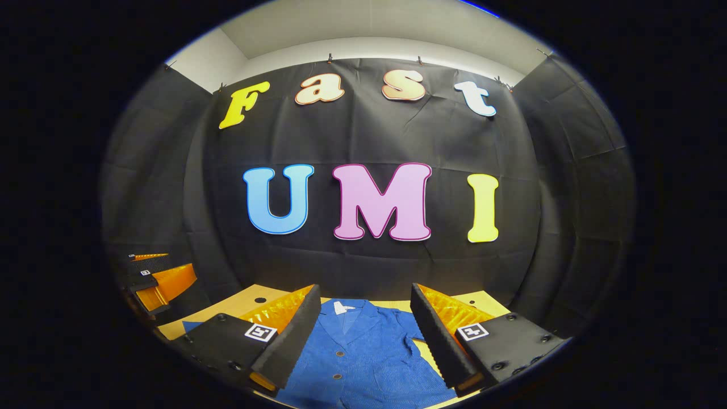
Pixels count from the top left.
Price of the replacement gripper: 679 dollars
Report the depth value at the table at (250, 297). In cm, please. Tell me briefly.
About 59.7 cm.

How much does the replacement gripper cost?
679 dollars

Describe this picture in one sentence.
A fisheye view shows a blue button-up garment lying on a table between two gripper fingers, with colourful letters reading "Fast UMI" on a black cloth backdrop.

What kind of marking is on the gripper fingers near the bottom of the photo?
Each one has a small black-and-white square marker on it.

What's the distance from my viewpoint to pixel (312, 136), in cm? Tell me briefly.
Roughly 68.7 cm from the viewpoint.

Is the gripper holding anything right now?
No, it appears open and empty.

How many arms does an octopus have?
An octopus has eight arms.

